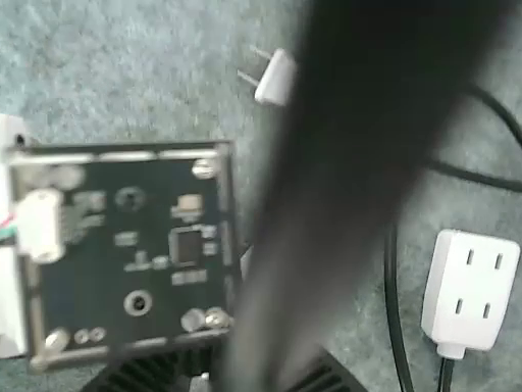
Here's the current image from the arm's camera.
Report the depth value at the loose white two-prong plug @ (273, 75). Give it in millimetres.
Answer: 201 mm or so.
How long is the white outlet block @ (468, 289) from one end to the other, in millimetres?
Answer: About 56 mm.
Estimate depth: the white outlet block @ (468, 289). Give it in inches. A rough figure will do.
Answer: It's about 8 in away.
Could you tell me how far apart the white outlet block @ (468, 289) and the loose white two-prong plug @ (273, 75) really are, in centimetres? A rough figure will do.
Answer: Just about 12 cm.
